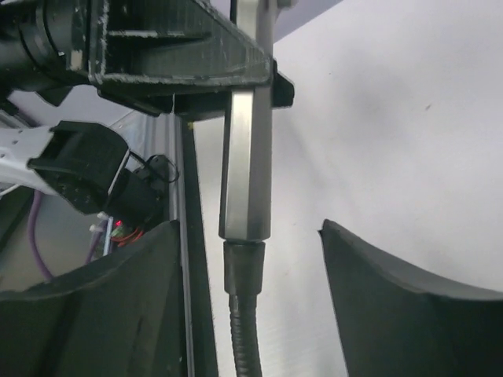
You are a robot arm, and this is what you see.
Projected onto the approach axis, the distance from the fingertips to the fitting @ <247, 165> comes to two centimetres.
